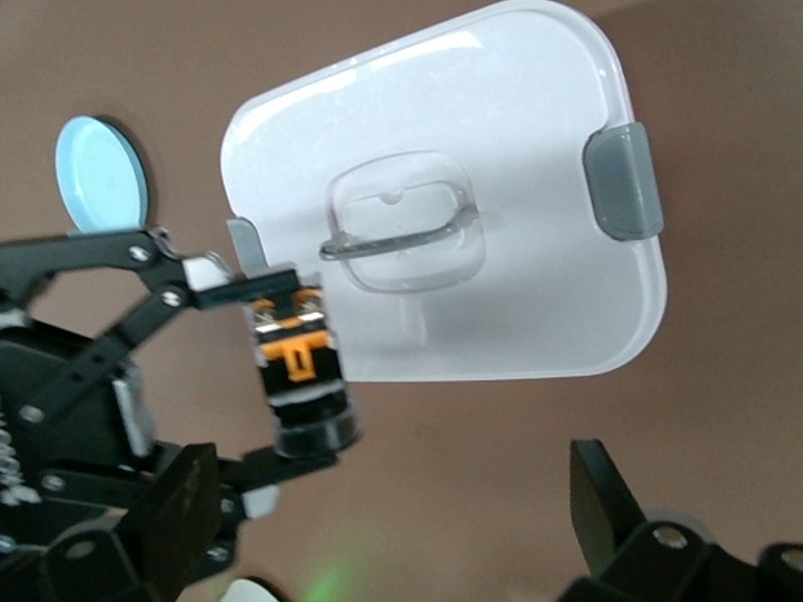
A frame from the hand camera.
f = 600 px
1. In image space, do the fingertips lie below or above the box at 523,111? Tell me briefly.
In the frame, the fingertips are below the box at 523,111.
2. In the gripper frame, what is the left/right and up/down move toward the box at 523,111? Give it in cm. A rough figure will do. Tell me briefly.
You'd move 7 cm to the right and 11 cm up.
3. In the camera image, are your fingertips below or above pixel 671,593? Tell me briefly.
In the camera image, the fingertips are above pixel 671,593.
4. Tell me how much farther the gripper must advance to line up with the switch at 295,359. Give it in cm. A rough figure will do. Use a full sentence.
The approach-axis offset between the TCP and the switch at 295,359 is 7 cm.
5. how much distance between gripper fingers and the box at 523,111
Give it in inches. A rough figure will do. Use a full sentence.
The gap from the gripper tips to the box at 523,111 is around 9 in.
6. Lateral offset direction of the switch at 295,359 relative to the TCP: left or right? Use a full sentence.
Compared with the jaws, the switch at 295,359 is off to the left.
